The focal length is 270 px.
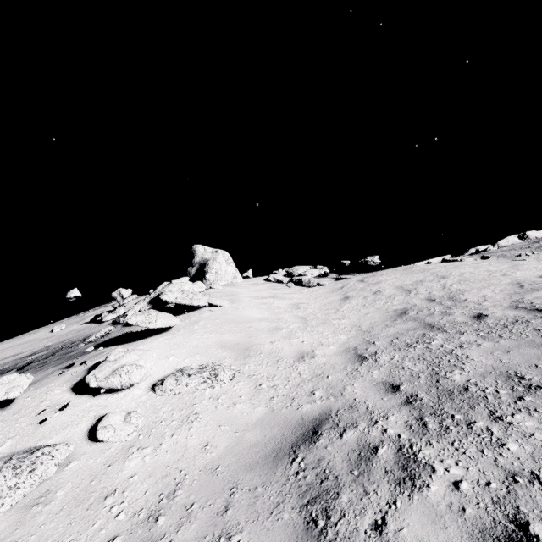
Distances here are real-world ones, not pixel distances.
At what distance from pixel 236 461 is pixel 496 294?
8.87m

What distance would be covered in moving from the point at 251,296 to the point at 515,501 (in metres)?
9.41

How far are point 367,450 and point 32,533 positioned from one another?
311 cm

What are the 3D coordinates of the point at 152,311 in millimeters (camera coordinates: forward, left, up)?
(6633, 2891, -985)

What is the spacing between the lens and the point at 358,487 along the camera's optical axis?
2.22 metres

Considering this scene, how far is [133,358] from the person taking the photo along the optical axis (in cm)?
462

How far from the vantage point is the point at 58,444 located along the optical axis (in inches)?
124

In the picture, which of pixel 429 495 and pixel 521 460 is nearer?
pixel 429 495

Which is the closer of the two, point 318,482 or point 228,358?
point 318,482

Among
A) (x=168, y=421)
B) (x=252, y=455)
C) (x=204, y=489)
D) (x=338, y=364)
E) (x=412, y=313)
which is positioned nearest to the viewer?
(x=204, y=489)

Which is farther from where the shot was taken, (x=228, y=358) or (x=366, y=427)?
(x=228, y=358)

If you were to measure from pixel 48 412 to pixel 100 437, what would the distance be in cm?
143

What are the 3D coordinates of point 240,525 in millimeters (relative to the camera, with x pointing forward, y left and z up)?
(2111, 241, -1983)

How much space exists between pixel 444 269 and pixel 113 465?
44.0ft

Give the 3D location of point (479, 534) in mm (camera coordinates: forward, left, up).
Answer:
(1671, -1287, -1627)

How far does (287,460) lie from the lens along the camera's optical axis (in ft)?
8.98

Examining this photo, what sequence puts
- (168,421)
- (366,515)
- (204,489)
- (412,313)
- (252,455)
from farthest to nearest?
(412,313), (168,421), (252,455), (204,489), (366,515)

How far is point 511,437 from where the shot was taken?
239 centimetres

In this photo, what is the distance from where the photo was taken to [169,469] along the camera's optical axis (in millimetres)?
2895

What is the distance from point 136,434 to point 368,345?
445 centimetres

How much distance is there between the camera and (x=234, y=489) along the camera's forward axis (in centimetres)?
250

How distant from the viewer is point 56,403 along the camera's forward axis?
13.8 feet

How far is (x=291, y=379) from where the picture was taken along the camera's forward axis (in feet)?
15.3
